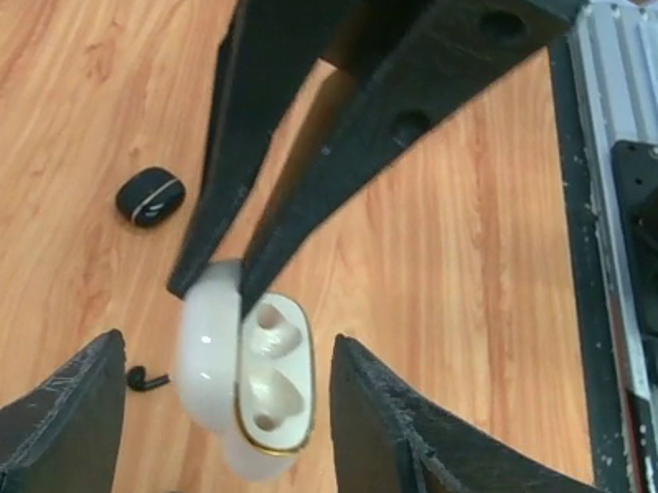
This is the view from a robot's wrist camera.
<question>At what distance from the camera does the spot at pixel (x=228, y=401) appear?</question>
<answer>Approximately 17.4 centimeters.</answer>
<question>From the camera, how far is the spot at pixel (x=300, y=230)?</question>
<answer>Approximately 17.6 centimeters.</answer>
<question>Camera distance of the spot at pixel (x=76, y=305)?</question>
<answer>Approximately 50.7 centimeters.</answer>
